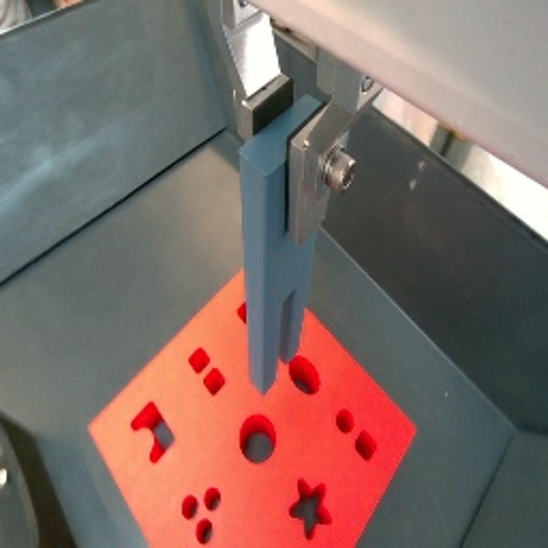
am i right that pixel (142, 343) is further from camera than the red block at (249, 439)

Yep.

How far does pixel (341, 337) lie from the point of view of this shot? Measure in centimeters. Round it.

About 43 cm.

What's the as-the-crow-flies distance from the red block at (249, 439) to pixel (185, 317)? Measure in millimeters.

About 146 mm.

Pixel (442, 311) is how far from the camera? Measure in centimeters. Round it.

About 41 cm.

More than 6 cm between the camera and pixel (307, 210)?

Yep.

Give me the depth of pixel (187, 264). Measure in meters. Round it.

About 0.47 m.

